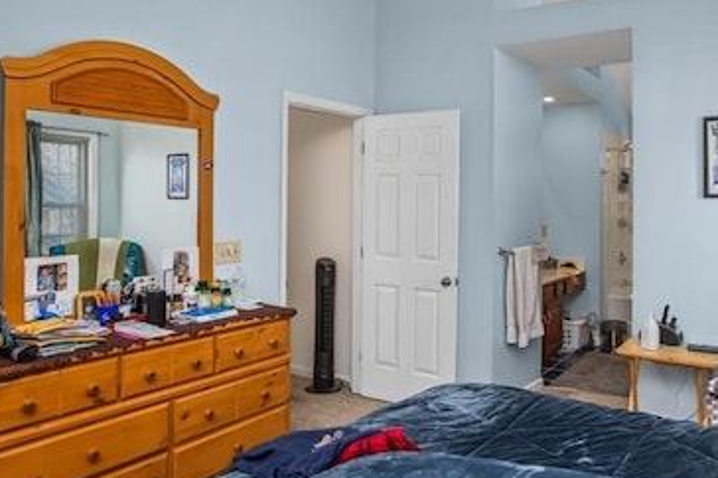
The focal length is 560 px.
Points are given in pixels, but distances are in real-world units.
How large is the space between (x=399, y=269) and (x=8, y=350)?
246 cm

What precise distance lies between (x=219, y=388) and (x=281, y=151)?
4.99ft

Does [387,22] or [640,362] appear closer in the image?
[640,362]

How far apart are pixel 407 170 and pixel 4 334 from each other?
101 inches

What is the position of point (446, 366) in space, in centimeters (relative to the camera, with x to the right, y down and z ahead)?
(64, 88, 396)

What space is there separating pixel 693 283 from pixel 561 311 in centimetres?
223

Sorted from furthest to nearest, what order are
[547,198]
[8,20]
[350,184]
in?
[547,198]
[350,184]
[8,20]

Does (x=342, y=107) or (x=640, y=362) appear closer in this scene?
(x=640, y=362)

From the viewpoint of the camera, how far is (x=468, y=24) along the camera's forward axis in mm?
3829

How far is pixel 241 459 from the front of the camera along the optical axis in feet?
5.46

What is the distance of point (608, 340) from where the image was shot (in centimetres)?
547

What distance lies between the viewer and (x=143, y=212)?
3000mm

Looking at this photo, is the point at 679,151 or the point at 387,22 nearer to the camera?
the point at 679,151

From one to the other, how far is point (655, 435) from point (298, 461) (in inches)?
40.2

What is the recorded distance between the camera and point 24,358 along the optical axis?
7.23ft

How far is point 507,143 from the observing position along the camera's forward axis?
12.8 feet

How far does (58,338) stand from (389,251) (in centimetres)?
225

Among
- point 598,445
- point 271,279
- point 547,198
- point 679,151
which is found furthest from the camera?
point 547,198

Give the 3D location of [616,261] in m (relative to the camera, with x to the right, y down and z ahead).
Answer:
(2.90, 0.25, 5.98)

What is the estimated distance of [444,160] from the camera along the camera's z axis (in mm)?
3897

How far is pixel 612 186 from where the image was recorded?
19.5 feet

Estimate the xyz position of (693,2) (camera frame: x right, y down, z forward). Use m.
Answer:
(1.90, -1.34, 2.86)

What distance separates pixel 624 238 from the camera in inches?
236
